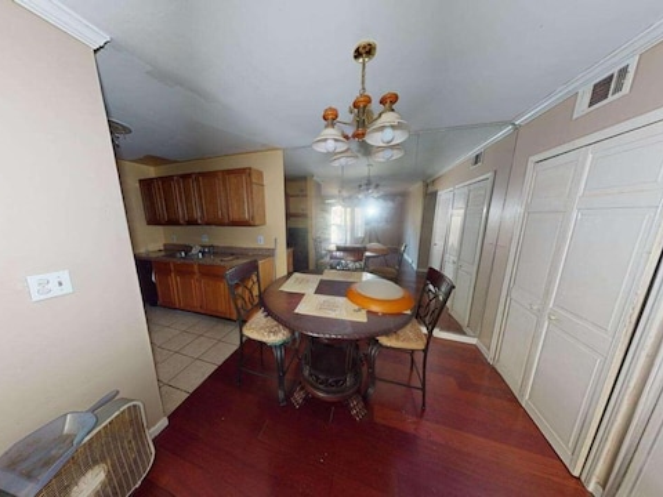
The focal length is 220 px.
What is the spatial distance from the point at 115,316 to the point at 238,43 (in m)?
1.65

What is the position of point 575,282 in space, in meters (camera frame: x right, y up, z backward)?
(1.45, -0.21, -1.53)

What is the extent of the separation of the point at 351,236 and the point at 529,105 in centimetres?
554

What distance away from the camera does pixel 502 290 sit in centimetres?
222

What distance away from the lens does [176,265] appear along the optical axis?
282 centimetres

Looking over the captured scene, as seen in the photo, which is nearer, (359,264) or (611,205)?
(611,205)

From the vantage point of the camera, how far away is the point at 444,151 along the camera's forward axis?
3058 millimetres

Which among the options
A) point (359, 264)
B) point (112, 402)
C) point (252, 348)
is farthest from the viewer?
point (359, 264)

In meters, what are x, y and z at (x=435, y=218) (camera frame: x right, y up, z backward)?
(1.74, 0.52, -4.12)

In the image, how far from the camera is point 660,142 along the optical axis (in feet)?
3.89

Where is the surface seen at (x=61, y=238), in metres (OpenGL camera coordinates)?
(-1.29, 0.05, -0.92)

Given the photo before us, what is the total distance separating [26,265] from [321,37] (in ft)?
5.63

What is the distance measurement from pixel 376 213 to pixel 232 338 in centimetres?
582

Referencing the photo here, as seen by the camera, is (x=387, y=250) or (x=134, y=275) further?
(x=387, y=250)

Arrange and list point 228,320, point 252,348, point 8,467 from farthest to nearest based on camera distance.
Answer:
1. point 228,320
2. point 252,348
3. point 8,467

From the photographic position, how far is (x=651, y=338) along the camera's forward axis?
1.18m

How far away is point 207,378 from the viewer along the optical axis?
6.20ft

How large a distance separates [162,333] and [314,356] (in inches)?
79.5

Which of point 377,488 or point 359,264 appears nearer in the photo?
point 377,488

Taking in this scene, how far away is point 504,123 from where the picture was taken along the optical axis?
2224mm

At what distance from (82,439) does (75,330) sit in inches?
19.6

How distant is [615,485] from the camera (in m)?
1.29

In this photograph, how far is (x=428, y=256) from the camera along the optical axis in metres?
5.26
